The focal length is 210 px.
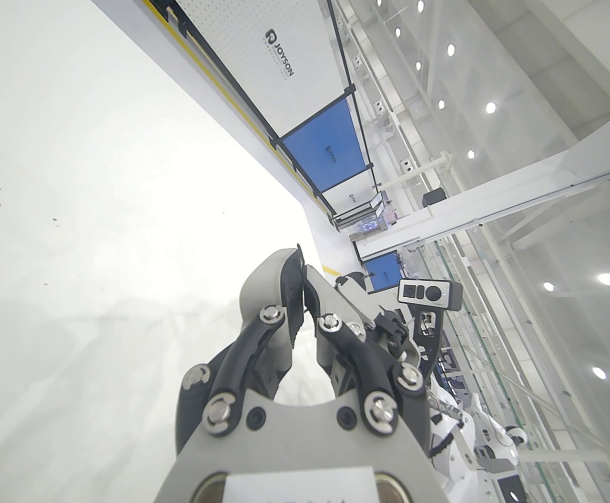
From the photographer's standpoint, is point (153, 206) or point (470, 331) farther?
point (470, 331)

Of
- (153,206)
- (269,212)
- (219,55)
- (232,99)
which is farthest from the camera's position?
(232,99)

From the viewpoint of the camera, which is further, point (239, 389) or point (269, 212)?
point (269, 212)

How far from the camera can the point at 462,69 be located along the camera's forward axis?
306.2 centimetres

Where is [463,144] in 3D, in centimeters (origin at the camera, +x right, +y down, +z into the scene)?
(277.3, -178.5, 348.8)

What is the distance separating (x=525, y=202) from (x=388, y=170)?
7.017ft

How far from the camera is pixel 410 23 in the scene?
11.338 ft

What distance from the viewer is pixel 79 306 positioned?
0.487 feet

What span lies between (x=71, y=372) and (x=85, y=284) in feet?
0.190

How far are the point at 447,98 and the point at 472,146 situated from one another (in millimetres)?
911

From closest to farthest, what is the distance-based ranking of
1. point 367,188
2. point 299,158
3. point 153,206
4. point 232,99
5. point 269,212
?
point 153,206 → point 269,212 → point 232,99 → point 299,158 → point 367,188

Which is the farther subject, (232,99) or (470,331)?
(470,331)

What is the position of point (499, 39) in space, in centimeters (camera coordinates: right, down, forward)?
(244.5, -255.7, 253.5)

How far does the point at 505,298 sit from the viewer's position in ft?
11.899

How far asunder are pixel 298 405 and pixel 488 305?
5.005 meters

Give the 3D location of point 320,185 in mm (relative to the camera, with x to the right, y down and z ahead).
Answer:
(333, -877, 2752)

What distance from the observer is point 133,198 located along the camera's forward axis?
0.208m

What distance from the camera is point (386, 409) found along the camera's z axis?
57 mm

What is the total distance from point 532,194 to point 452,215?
0.689m

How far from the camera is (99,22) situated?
0.749 ft

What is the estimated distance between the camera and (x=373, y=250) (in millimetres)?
3289

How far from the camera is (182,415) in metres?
0.063

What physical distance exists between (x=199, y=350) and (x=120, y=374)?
0.074 metres
